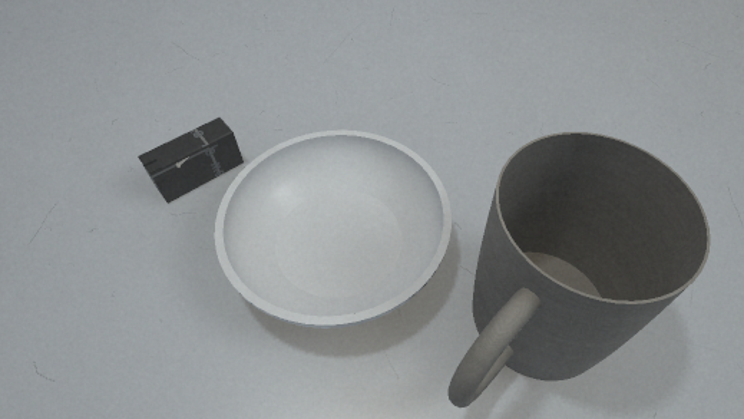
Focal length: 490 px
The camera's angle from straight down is 36 degrees.
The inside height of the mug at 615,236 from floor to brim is 9.5 cm.
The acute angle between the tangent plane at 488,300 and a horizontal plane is 87 degrees.
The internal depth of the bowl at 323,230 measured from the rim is 2.7 cm.
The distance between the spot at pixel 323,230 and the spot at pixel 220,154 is 8.5 cm.
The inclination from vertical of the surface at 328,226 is 90 degrees.
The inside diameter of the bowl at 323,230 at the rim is 11.7 cm.
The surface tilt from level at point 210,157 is 90 degrees.
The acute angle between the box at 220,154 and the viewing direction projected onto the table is 54 degrees.
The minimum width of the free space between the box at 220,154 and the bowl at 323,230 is 3.1 cm.
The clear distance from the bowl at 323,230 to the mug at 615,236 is 1.7 cm.
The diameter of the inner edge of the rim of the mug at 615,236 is 8.0 cm.
